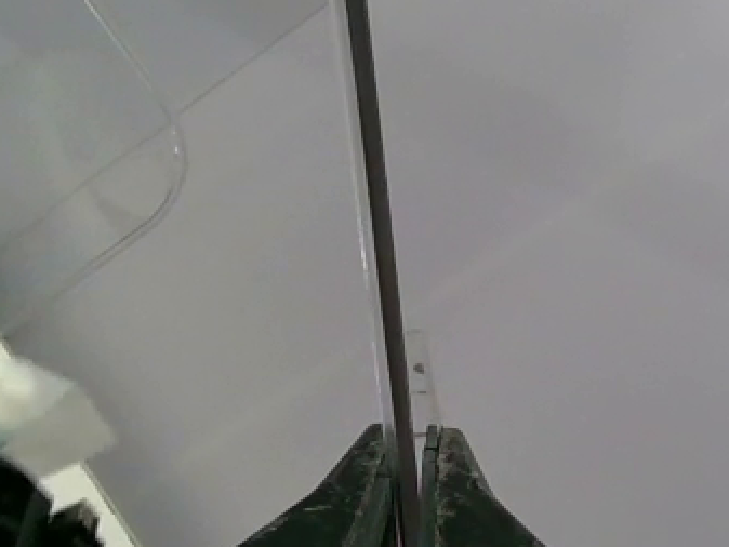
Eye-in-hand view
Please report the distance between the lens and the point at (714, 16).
Approx. 65.3 cm

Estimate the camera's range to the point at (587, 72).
Approx. 67.6 cm

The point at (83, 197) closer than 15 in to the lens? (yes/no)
No

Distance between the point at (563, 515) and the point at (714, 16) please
Approx. 41.3 cm

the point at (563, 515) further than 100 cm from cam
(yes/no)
No

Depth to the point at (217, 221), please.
Approx. 74.7 cm

